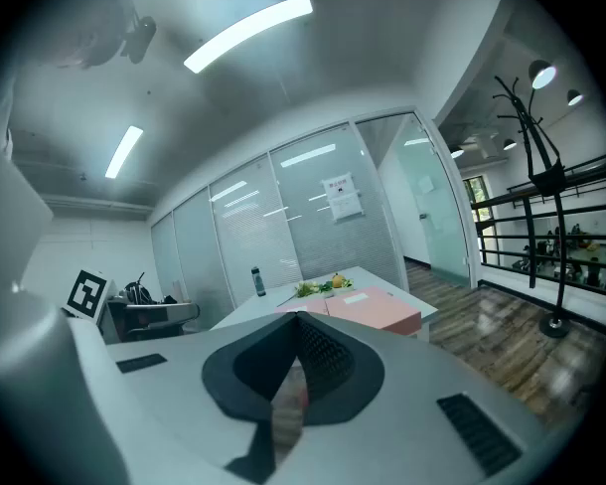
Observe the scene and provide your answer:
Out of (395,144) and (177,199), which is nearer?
(395,144)

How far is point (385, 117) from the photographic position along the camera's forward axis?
57.16 inches

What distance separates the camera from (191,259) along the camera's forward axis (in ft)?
7.159

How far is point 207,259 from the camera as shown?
81.97 inches

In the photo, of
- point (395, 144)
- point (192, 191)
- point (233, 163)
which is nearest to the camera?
point (395, 144)

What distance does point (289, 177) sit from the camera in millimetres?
1714

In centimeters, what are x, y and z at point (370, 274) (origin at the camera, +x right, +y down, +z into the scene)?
(46.9, 22.7, 99.4)

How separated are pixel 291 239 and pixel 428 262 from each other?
254.9 cm

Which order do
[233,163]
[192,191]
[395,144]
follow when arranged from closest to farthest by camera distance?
[395,144] → [233,163] → [192,191]

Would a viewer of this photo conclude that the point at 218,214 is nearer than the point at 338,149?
No

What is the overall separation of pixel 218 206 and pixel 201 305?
172.9 centimetres

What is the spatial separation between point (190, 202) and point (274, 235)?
1.752 m

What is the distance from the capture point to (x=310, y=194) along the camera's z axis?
166.9cm

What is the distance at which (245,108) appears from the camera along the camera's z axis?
1.797m

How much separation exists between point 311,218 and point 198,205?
74.41 inches

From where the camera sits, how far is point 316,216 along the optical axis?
1.665 metres

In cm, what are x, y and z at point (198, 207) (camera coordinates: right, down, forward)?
(-171.4, -57.5, 210.0)

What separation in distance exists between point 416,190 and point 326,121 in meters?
1.731

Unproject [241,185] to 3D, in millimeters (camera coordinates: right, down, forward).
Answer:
(-834, -784, 1878)

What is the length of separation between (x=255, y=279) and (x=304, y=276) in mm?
649

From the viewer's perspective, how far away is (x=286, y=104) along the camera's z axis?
5.457ft

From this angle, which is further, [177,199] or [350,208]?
[177,199]

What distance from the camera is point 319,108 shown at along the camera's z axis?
1568mm
